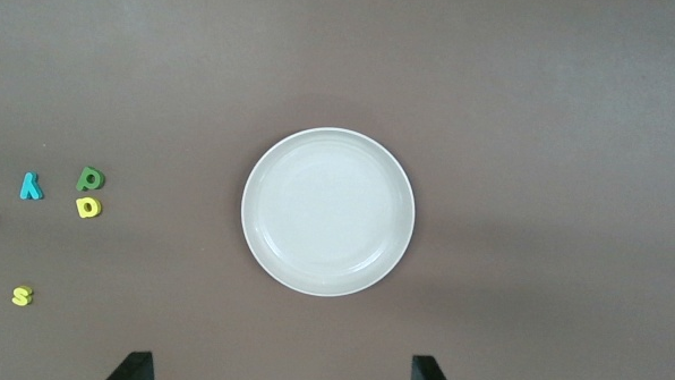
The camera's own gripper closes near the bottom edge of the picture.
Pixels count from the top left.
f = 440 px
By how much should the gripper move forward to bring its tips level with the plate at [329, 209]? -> 362 mm
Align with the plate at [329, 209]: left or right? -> right
